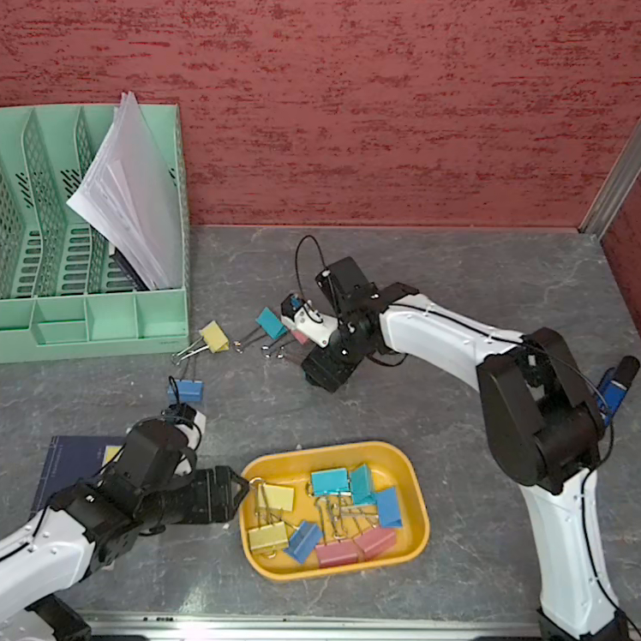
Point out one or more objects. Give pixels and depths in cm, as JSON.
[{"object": "teal white binder clip", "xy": [325, 483], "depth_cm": 89.1}, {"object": "pink binder clip back", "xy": [344, 552], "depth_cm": 84.5}, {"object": "yellow binder clip", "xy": [264, 536], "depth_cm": 83.5}, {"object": "olive yellow binder clip", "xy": [273, 498], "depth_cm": 86.7}, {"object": "pink binder clip", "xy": [376, 542], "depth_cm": 83.1}, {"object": "teal binder clip", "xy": [362, 477], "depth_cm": 88.6}]
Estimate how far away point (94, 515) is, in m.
0.621
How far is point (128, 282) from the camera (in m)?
0.999
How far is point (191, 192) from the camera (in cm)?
119.4
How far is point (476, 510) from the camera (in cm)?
88.8
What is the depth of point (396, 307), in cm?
74.4
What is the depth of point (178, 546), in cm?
85.2
